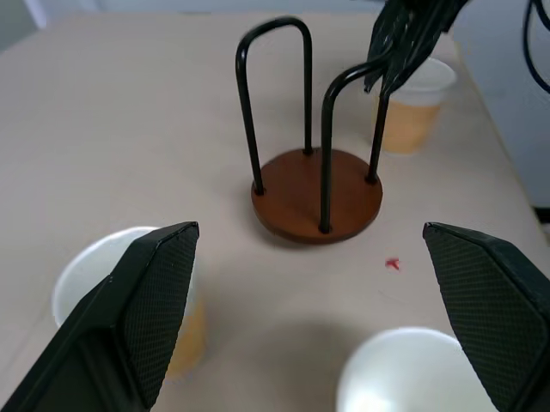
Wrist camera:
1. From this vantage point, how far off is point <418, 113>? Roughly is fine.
32 centimeters
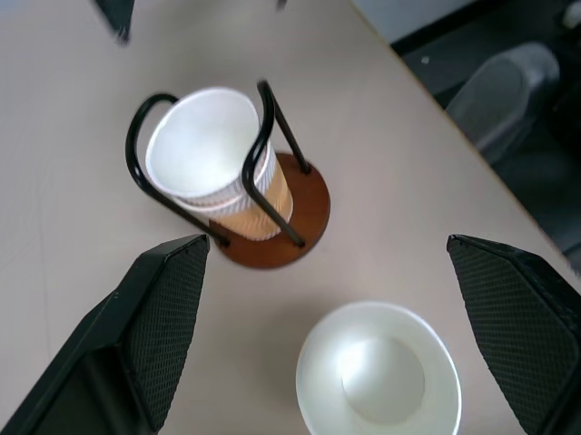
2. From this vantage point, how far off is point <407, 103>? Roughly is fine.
31 centimeters
